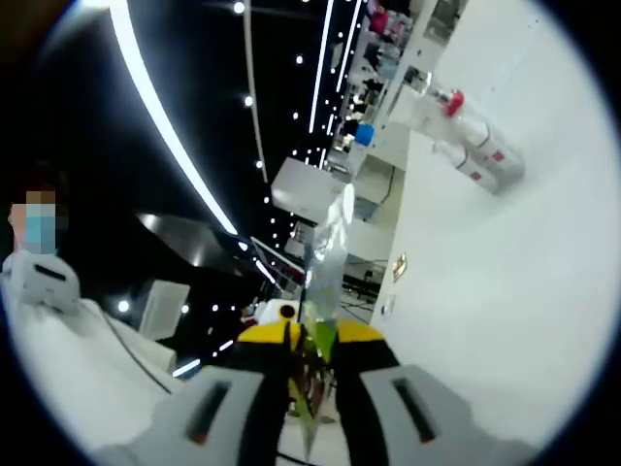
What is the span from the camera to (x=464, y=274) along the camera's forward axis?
0.755 ft

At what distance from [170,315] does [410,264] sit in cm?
314.0

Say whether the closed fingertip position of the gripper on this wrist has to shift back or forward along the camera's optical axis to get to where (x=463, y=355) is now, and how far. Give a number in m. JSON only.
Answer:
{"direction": "forward", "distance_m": 0.031}

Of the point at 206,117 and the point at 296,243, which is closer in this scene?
the point at 206,117

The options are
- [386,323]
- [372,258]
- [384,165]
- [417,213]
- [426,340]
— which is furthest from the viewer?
[384,165]

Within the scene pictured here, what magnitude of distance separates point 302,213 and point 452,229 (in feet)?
16.226

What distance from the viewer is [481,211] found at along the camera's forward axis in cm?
22.8

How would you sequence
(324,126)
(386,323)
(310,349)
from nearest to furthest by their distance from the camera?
(310,349) < (386,323) < (324,126)

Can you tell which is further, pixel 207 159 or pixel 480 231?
pixel 207 159

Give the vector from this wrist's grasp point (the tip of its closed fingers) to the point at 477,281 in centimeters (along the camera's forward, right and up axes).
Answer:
(6.8, 20.7, -1.1)

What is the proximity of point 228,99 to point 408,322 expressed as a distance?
3.258 meters

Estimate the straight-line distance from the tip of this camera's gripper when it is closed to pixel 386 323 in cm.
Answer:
35.7

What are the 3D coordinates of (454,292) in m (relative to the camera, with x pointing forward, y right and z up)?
(0.235, 0.210, -0.091)

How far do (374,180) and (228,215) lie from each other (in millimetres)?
2916

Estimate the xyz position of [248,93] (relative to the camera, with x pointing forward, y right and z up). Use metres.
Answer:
(2.604, -1.001, 2.188)

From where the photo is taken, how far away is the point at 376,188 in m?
3.615

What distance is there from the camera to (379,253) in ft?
6.720

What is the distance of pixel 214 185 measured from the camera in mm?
3086

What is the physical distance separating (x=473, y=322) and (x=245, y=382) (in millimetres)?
258

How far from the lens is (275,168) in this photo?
494.5cm

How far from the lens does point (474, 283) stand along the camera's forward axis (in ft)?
0.653

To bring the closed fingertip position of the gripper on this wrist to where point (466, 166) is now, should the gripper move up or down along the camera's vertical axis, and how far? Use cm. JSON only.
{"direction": "up", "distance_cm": 13.7}

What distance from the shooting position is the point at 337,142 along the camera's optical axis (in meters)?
5.440

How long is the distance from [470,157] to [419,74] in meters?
3.864

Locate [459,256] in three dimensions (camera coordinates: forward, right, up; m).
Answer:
(0.256, 0.232, -0.041)

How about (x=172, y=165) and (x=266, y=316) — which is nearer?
(x=266, y=316)

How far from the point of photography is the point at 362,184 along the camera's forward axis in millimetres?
3630
